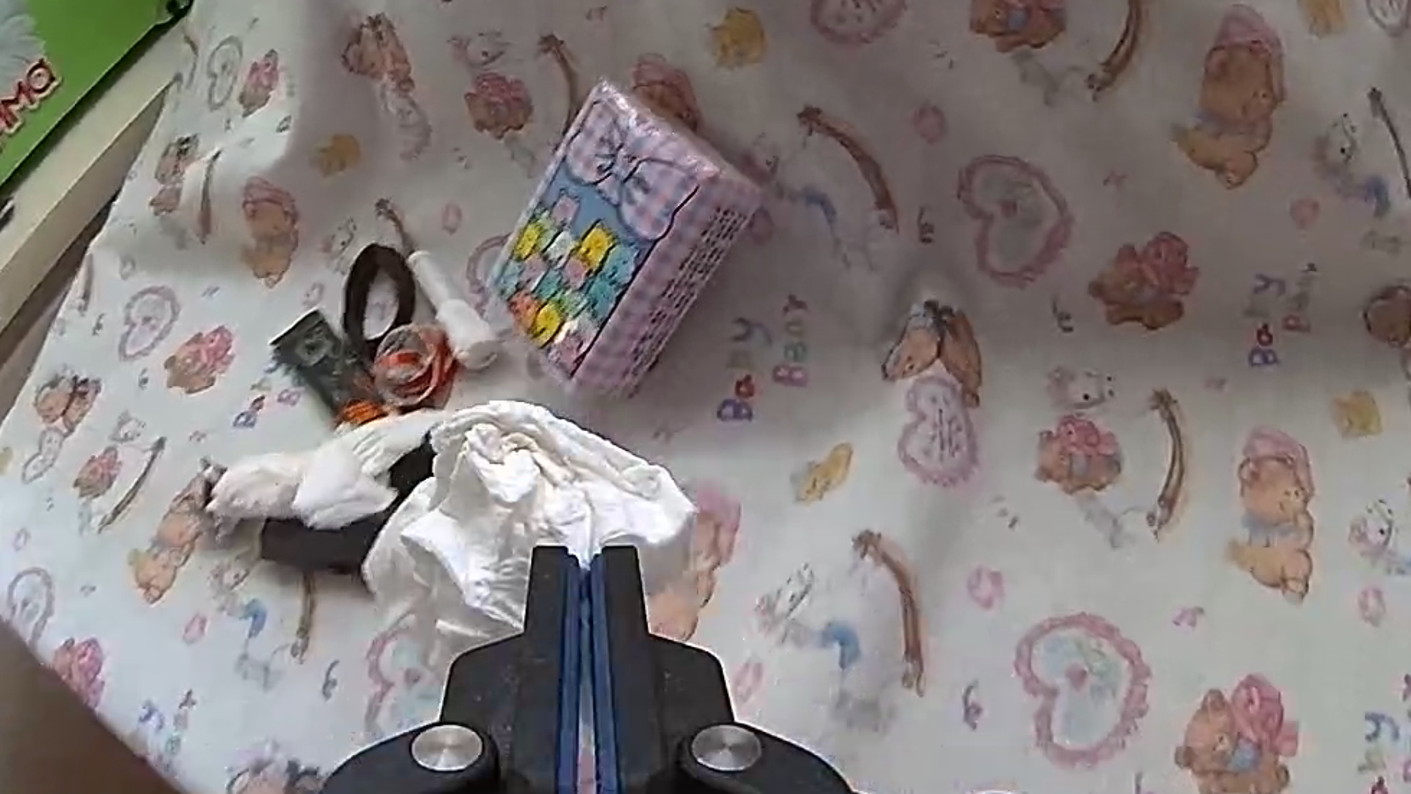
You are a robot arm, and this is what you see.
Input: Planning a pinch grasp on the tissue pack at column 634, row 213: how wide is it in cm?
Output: 5.5
